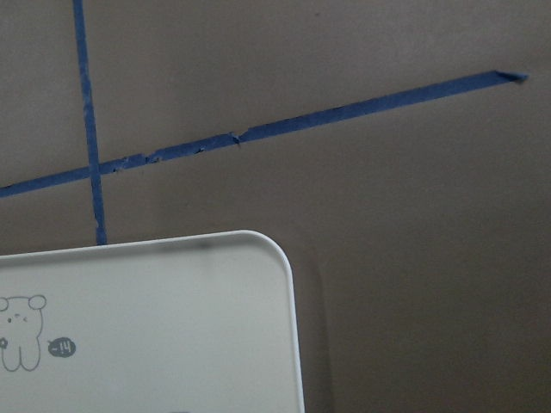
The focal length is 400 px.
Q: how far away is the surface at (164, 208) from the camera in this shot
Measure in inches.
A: roughly 12.4 in
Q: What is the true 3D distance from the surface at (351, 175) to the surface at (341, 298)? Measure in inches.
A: roughly 3.3 in
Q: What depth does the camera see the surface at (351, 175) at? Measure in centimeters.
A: roughly 27.5 cm
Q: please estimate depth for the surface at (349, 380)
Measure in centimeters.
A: roughly 26.6 cm
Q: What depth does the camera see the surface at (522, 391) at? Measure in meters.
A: roughly 0.238 m
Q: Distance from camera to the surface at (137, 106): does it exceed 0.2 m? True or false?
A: true
